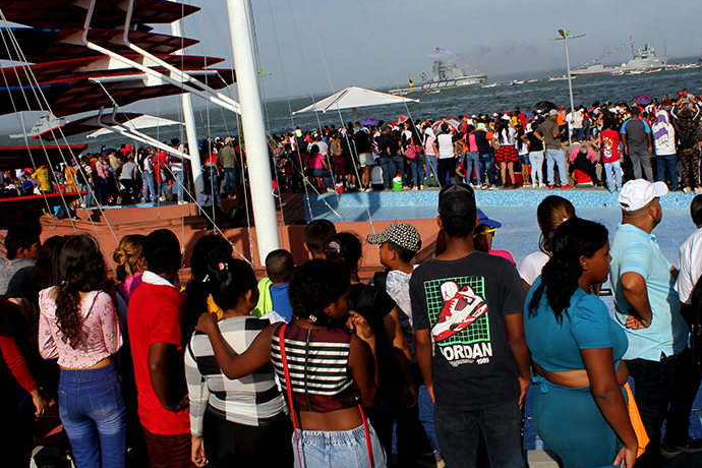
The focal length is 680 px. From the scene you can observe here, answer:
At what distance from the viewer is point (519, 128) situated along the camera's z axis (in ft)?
51.1

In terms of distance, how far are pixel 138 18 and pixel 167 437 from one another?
32.5 ft

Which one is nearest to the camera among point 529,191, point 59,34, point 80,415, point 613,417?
point 613,417

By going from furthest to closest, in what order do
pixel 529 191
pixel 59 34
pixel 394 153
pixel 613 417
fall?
pixel 394 153
pixel 529 191
pixel 59 34
pixel 613 417

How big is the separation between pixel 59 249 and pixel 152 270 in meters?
0.44

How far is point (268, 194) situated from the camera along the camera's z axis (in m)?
6.85

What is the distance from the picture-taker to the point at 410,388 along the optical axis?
344 cm

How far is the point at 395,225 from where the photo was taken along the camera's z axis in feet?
12.1

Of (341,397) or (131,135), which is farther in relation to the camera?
(131,135)

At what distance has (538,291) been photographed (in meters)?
2.74

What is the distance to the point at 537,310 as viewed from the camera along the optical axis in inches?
108

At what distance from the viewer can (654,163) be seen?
12.6m

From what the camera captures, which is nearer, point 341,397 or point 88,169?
point 341,397

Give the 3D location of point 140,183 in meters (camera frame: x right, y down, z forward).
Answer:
(-6.41, -1.55, 20.99)

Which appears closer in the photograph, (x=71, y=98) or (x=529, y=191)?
(x=71, y=98)

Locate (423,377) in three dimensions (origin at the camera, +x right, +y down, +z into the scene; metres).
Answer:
(0.34, 0.66, 3.18)

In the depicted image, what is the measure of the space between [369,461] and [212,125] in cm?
7305

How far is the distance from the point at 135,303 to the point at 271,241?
11.9 ft

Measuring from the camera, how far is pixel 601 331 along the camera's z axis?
100 inches

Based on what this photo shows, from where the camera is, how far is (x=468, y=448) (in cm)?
303

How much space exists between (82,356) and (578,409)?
226 centimetres

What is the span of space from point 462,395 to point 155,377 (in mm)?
1375

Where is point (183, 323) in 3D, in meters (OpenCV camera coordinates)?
(-0.78, 0.41, 3.21)
